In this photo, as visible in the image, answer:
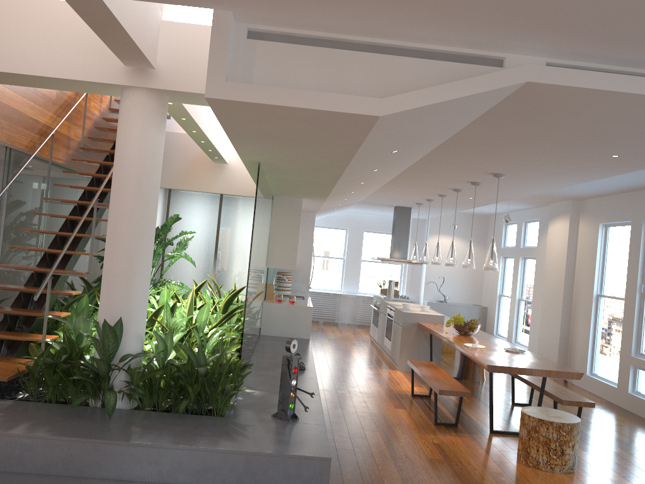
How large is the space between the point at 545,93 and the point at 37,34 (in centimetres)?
330

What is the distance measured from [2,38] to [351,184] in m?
3.50

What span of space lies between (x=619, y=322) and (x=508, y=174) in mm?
3112

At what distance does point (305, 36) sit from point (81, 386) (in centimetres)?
269

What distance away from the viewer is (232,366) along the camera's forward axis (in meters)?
4.50

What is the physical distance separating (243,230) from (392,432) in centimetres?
410

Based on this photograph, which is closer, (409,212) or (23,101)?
(23,101)

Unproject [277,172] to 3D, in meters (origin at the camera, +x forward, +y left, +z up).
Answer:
(5.28, 0.43, 0.65)

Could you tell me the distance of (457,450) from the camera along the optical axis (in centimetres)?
473

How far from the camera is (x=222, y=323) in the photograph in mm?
5541

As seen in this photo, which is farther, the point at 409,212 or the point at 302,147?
the point at 409,212

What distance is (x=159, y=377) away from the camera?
3.82 m

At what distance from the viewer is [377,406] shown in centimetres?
590

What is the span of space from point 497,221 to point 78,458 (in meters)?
10.2

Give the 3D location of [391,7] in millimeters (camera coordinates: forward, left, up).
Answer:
(2561, -316, 1073)

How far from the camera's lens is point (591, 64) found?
9.82 ft

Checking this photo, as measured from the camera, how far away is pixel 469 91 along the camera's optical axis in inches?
111

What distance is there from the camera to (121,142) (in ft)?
12.7

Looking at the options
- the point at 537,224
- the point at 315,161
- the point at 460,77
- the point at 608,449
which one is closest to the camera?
the point at 460,77

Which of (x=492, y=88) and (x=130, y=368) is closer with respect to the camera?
(x=492, y=88)

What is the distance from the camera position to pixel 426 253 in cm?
854

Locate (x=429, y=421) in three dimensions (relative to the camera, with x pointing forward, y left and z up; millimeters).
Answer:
(5497, -1057, -1770)

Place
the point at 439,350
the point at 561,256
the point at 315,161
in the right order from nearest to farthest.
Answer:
1. the point at 315,161
2. the point at 439,350
3. the point at 561,256
